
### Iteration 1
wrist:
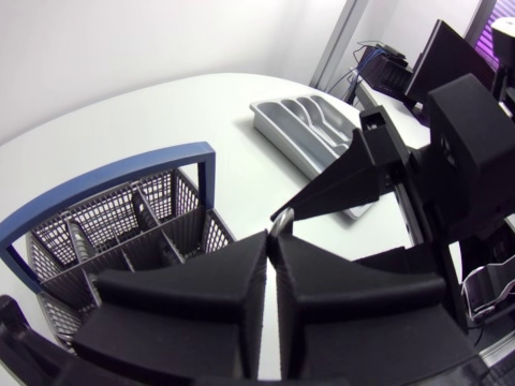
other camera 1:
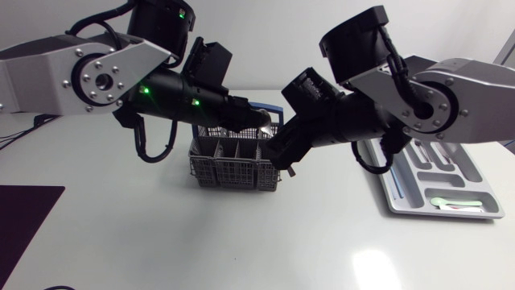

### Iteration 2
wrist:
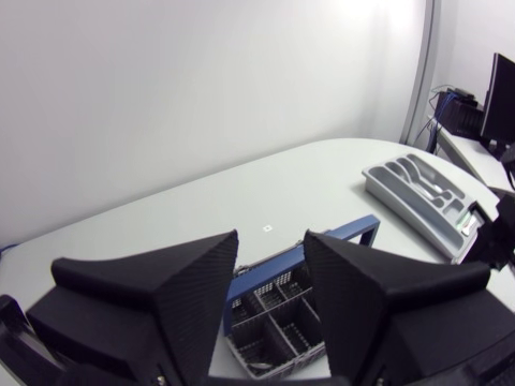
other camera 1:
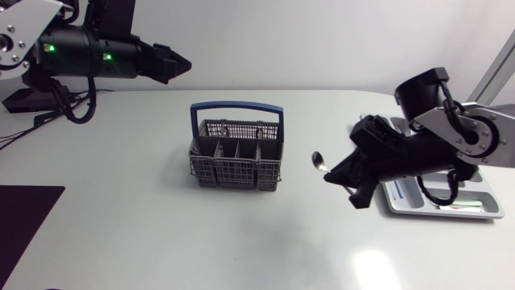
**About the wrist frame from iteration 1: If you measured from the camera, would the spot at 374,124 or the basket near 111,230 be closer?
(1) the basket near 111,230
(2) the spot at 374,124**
(2)

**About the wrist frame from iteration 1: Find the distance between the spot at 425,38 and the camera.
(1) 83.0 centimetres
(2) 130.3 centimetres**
(2)

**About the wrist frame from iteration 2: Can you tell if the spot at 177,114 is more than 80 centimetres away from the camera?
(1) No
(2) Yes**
(1)

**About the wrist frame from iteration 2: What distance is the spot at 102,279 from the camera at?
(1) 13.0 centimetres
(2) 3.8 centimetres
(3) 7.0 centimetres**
(2)

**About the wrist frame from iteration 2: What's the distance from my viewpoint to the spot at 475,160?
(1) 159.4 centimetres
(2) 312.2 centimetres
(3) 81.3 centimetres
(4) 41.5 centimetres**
(3)

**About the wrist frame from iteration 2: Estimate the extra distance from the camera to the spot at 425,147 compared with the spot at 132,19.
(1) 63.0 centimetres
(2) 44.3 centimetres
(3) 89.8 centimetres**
(3)

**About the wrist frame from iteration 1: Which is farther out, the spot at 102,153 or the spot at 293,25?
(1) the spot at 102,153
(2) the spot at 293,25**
(2)

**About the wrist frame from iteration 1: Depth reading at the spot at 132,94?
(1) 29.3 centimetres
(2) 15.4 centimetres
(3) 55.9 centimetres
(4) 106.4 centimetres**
(3)

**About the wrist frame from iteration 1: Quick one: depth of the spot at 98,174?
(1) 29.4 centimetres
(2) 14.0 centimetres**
(2)

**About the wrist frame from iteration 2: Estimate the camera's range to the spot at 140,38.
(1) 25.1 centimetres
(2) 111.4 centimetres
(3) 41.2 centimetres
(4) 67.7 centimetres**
(3)

